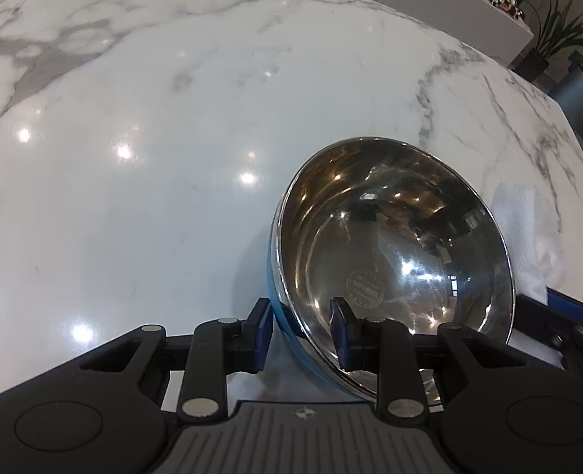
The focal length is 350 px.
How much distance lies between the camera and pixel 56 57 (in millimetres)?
211

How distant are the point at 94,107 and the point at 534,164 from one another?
460mm

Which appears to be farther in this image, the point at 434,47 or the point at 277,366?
the point at 434,47

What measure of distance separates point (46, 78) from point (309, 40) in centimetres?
24.5

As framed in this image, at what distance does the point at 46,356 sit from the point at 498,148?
0.435 meters

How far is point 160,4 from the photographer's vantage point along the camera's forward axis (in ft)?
0.886

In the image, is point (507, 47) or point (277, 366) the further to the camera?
point (507, 47)

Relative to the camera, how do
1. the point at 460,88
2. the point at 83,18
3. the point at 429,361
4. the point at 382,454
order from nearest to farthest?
the point at 382,454, the point at 429,361, the point at 83,18, the point at 460,88

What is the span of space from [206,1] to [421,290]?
33.1 cm

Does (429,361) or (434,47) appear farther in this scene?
(434,47)

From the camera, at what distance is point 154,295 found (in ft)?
0.563

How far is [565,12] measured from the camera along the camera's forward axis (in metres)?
1.026

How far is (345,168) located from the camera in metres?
0.163

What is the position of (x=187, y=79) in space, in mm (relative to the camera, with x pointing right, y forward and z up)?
(-80, 238, 118)

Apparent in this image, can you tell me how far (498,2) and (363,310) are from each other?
1.617 meters

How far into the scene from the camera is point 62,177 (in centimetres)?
17.9

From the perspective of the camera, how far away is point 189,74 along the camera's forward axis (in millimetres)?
241

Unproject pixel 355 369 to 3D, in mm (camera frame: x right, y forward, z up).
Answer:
(19, 100, -40)

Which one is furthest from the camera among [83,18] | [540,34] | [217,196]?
[540,34]

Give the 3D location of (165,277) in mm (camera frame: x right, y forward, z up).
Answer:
(-67, 177, -22)

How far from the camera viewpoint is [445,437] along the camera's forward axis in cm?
5.0

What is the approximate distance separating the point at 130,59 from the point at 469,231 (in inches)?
10.68

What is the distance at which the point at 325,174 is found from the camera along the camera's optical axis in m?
0.158
